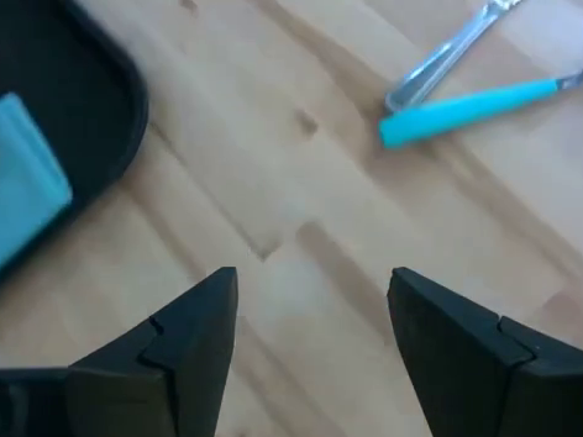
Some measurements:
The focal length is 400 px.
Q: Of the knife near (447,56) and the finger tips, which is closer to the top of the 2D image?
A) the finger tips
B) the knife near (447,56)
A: B
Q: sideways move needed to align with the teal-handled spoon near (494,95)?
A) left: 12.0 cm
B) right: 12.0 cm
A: B
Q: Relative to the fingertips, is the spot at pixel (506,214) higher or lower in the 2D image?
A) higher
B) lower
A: A
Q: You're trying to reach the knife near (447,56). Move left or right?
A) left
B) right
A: B
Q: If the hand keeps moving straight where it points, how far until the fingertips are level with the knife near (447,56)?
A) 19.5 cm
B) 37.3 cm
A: A
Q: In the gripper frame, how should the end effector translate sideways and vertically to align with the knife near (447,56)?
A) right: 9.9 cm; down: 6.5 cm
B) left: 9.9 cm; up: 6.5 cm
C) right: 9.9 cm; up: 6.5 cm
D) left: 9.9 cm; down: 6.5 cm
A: C
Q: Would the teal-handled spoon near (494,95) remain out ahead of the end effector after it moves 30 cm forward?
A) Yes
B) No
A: B
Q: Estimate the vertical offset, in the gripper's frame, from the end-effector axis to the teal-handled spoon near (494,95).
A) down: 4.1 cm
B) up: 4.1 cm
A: B
